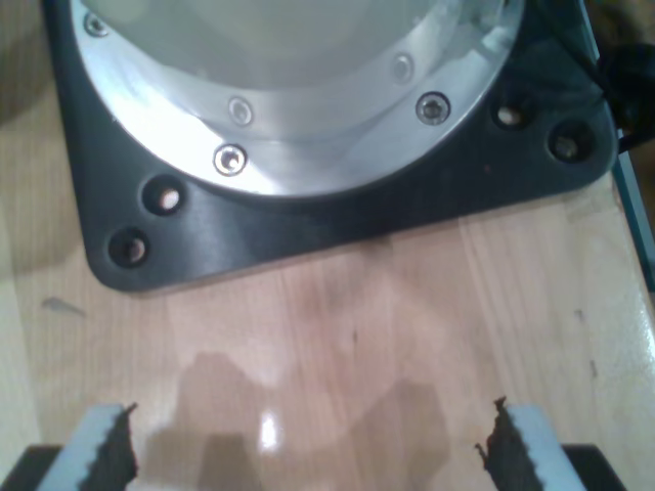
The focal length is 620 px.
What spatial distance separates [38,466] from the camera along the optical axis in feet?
0.36

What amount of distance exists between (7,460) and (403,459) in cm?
10.9

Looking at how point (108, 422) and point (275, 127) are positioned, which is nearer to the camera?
point (108, 422)

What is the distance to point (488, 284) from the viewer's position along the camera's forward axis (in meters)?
0.17

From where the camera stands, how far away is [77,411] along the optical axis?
0.569 ft

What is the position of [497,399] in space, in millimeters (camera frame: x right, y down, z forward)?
(44, 39, 163)

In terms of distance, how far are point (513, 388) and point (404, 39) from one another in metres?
0.09

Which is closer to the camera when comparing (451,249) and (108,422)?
(108,422)

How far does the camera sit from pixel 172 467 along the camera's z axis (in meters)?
0.17

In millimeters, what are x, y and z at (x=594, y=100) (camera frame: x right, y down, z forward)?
(69, -39, 164)

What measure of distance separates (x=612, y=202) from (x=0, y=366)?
0.569 feet

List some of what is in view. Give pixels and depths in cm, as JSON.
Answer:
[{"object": "black base plate", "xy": [338, 219], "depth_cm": 16.7}]

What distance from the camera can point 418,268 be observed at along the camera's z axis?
16.9 centimetres

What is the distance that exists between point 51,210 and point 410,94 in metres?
0.11

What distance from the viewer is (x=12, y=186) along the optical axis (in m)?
0.18

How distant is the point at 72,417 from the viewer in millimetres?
173

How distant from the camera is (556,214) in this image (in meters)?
0.17

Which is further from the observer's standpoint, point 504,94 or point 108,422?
point 504,94
